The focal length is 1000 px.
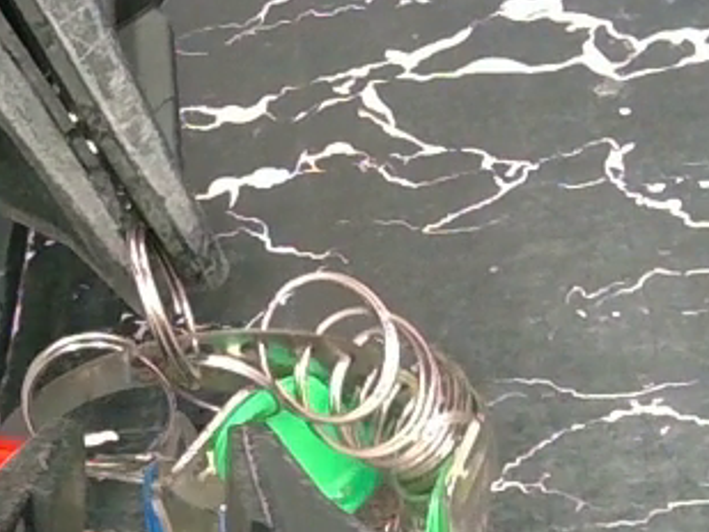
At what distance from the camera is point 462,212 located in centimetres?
32.6

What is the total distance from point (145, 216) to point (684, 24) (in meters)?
0.265

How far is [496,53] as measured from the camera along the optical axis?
36.0 centimetres

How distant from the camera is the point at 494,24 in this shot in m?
0.368

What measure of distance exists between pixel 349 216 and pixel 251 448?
8.33 inches

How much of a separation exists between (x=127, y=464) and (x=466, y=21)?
0.198 meters

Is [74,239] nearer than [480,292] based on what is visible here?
Yes

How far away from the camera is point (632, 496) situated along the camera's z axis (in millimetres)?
267

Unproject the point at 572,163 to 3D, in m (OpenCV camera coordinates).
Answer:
(0.067, -0.032, 0.329)

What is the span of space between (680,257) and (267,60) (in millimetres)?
166

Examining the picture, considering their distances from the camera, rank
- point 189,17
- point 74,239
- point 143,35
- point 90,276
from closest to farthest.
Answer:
point 74,239, point 143,35, point 90,276, point 189,17

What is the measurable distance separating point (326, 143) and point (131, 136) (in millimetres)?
223

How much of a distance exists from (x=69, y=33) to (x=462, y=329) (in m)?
0.192

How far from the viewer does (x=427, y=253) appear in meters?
0.320

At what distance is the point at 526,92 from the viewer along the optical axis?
1.142 feet

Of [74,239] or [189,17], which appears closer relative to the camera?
[74,239]

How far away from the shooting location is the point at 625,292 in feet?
0.986

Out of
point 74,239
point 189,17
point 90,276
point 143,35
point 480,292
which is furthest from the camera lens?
point 189,17

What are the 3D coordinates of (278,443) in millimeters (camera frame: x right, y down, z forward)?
(-10, 23, 129)

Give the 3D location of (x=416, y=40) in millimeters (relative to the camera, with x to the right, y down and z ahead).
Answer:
(20, -81, 371)

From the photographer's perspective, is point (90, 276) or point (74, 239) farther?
point (90, 276)

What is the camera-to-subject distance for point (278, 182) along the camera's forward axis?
34.7 cm

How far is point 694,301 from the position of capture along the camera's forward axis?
0.295 meters
